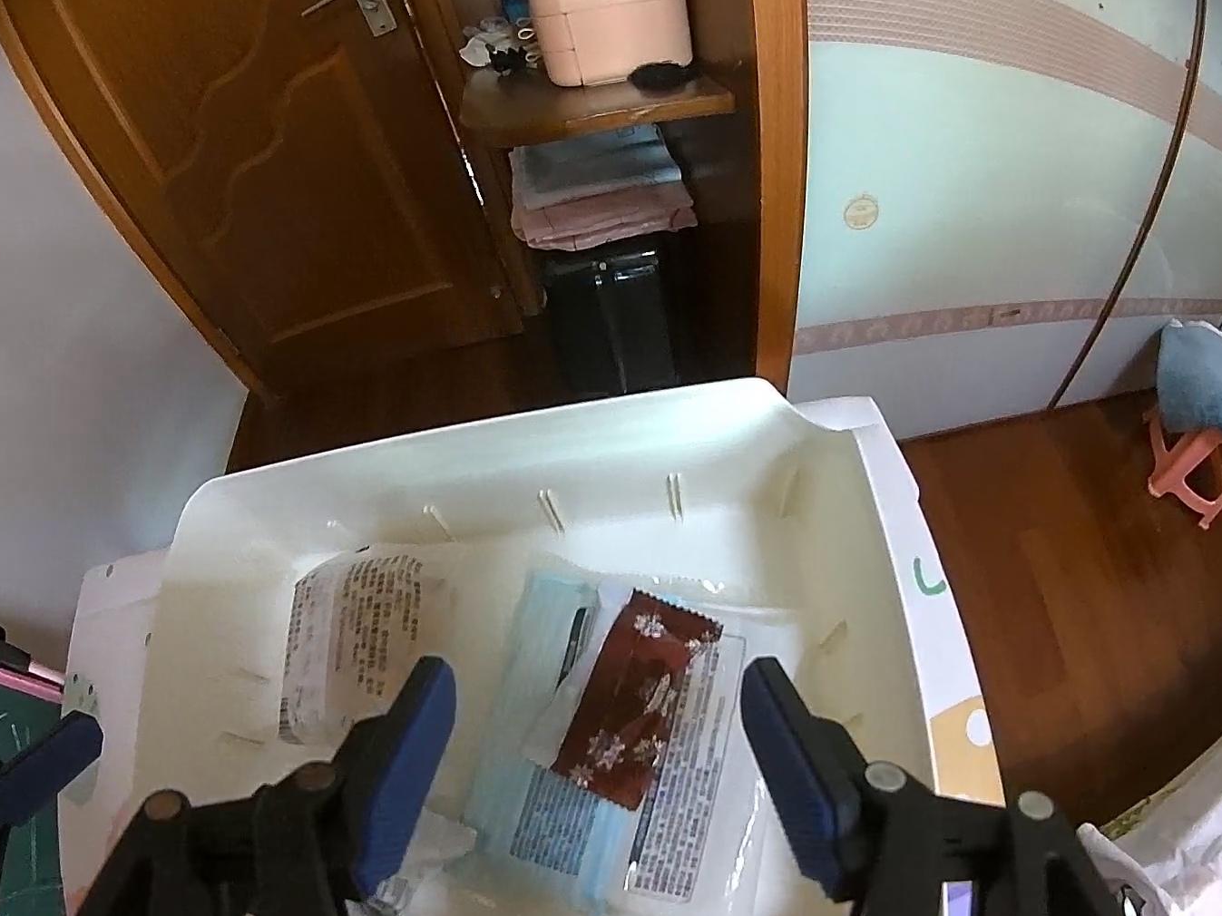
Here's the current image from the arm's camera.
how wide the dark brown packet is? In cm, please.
3.4 centimeters wide.
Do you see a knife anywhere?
No
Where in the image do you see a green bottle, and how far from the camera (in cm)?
I don't see any green bottle in this image.
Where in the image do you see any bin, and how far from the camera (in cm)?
[231, 514], 24.5 centimeters
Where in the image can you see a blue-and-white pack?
[568, 813]
